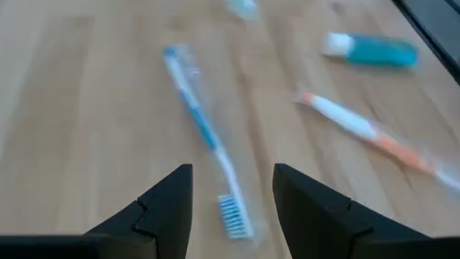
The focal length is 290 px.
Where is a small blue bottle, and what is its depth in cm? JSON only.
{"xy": [369, 49], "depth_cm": 28.4}
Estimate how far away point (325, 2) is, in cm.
36.3
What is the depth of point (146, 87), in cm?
25.5
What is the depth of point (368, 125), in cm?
24.2
